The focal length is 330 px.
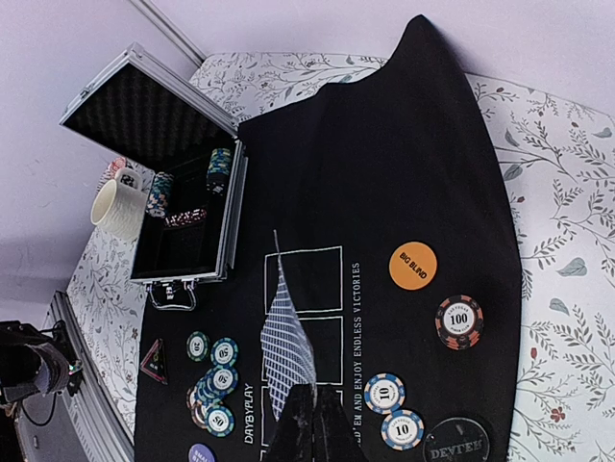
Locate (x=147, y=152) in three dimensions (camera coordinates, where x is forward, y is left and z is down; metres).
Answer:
(0.507, 0.278, -0.132)

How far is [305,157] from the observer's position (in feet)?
1.382

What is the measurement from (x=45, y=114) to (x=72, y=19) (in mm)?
221

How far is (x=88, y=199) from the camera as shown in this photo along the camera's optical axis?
27.40 inches

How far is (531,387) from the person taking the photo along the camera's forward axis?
0.713 ft

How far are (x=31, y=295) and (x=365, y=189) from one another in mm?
877

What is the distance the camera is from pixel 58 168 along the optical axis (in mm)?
608

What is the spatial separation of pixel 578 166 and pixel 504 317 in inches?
7.13

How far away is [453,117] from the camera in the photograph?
1.008 ft

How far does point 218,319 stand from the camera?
0.398 meters

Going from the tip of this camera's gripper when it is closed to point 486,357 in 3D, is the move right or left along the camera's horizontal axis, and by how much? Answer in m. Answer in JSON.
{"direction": "right", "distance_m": 0.155}

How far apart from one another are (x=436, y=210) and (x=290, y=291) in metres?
0.182

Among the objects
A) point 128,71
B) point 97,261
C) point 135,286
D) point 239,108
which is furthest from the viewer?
point 97,261

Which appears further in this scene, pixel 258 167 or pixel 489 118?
pixel 258 167

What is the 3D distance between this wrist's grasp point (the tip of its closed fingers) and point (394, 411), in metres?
0.220

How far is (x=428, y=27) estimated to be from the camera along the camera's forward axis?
31.7 cm

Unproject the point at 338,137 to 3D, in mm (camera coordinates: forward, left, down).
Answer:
(411, -38, -119)

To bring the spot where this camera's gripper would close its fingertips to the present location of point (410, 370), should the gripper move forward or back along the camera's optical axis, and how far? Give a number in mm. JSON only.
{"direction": "forward", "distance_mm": 180}

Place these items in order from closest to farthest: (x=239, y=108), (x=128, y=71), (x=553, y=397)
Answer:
(x=553, y=397) → (x=128, y=71) → (x=239, y=108)

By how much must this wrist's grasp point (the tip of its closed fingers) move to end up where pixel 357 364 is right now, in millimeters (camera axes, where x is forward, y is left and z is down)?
(206, -46, 79)

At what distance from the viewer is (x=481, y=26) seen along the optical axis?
11.24 inches

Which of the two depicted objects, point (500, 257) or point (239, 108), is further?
point (239, 108)

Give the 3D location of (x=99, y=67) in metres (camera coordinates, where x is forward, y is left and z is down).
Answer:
(0.588, 0.486, -0.374)

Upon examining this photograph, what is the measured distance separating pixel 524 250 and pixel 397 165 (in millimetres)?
168

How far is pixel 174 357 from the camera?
1.348 ft

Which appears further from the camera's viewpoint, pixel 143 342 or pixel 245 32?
pixel 245 32

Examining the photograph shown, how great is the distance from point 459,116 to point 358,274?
0.196m
